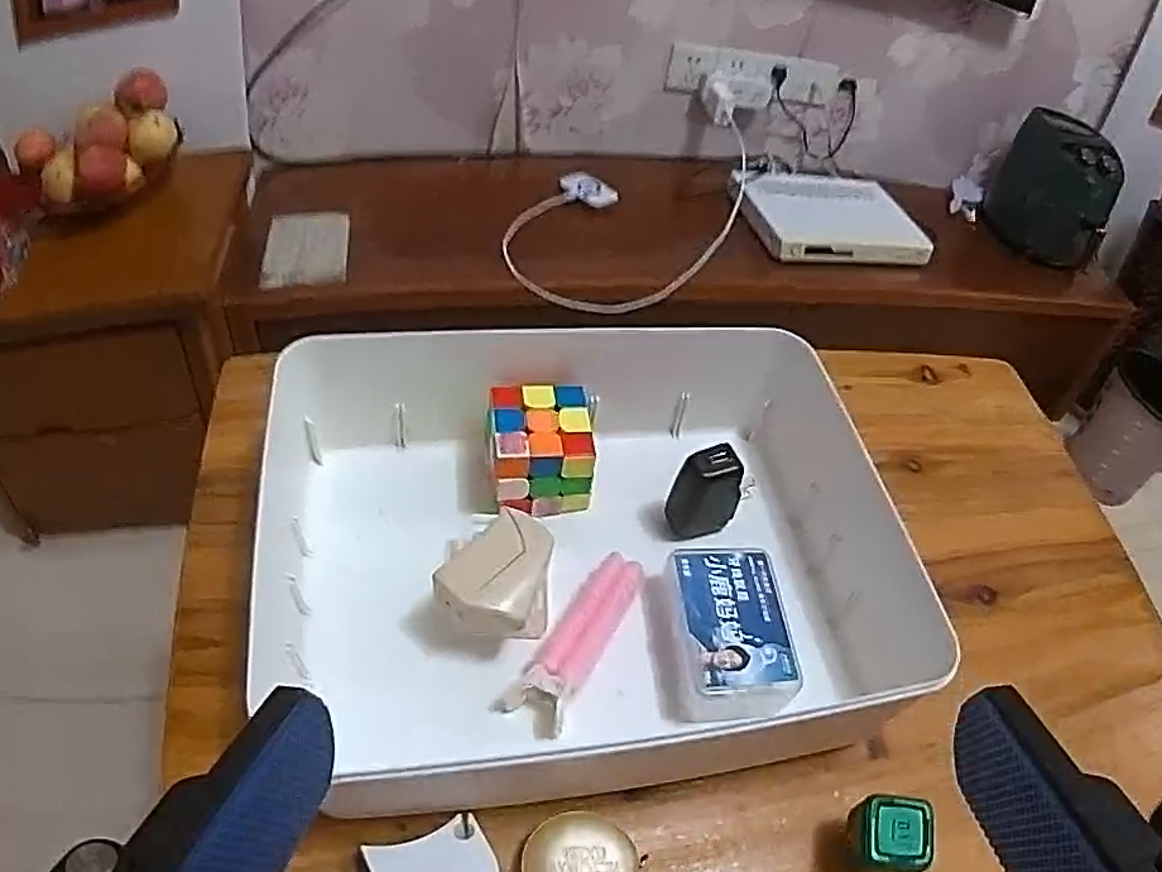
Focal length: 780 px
Prompt: Does a 100 millimetres opening suffice to grasp the beige box at (493, 576) across its width?
Response: yep

Prompt: Tell me the distance from the viewpoint to the black charger. In mm, please.
Response: 417 millimetres

Prompt: how far is the gold round tin at (582, 866) from the router at (840, 223) in real life
In mm, please.
Response: 1165 millimetres

Prompt: Range to the white tray? In mm, please.
Response: 374 millimetres

Prompt: How far does the gold round tin lie from the point of view of this shot? In mm, please.
Response: 307 millimetres

Prompt: In this picture, how far from the camera is the fruit bowl? In mm, please.
Response: 769 millimetres

Prompt: Please compare the blue card case and the bin and say which is nearer to the camera.
Response: the blue card case

